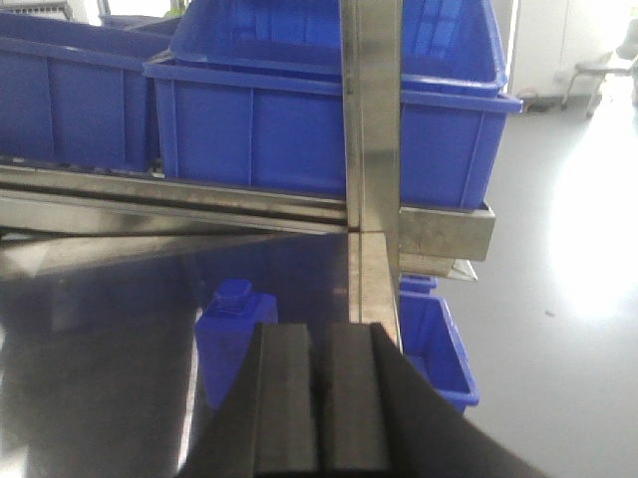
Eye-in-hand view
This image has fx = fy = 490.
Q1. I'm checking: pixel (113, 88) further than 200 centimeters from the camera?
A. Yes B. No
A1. B.

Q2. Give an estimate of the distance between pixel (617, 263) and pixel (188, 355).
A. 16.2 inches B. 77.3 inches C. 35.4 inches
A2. B.

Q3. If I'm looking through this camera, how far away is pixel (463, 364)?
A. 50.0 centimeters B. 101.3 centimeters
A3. B.

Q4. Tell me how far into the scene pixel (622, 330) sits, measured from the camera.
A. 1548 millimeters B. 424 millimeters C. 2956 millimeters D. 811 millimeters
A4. A.

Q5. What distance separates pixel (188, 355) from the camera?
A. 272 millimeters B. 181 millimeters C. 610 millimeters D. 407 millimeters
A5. D.

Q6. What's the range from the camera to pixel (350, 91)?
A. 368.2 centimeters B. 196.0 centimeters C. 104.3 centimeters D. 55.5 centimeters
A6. D.

